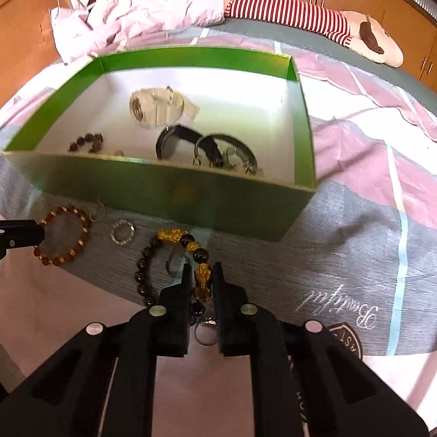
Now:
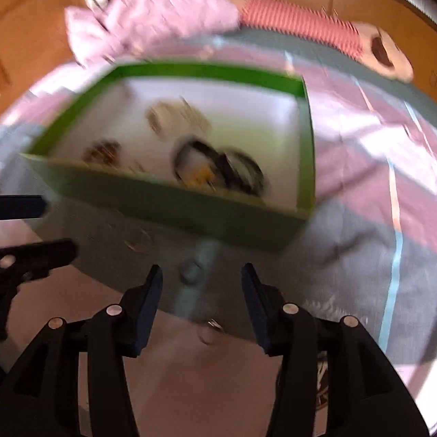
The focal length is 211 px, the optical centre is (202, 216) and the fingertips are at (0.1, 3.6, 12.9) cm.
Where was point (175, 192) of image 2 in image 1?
[160, 172]
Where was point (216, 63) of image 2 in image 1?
[201, 46]
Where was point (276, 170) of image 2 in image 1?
[269, 153]
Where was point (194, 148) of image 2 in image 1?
[181, 137]
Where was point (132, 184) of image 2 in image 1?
[115, 168]
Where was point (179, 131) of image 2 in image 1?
[165, 118]
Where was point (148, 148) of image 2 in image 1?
[132, 139]
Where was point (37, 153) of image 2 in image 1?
[19, 149]
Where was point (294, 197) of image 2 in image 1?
[292, 178]
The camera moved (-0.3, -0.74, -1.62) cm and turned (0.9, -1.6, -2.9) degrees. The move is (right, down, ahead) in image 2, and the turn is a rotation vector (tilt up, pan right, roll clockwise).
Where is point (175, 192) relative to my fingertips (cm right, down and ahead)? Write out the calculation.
Match in image 1: (160, 172)
Lens distortion: too large to triangulate
Estimated depth: about 12.5 cm
Right of the camera = (x - centre x) * depth / focal length = (175 - 202) * 12.5 / 211 = -1.6 cm
Down from the camera = (y - centre y) * depth / focal length = (192 - 216) * 12.5 / 211 = -1.4 cm
From the fingertips = (right, down, depth) - fingertips = (-1.6, -1.4, 12.5) - (0.1, 3.6, 12.9) = (-1.7, -5.0, -0.4) cm
Between the fingers? no
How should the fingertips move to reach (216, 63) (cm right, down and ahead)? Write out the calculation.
Match in image 1: (201, 46)
Lens distortion: too large to triangulate
Estimated depth: about 21.1 cm
Right of the camera: about 1.7 cm
Down from the camera: about -19.0 cm
From the fingertips = (right, down, depth) - fingertips = (1.7, -19.0, 21.1) - (0.1, 3.6, 12.9) = (1.6, -22.6, 8.2) cm
Between the fingers? no
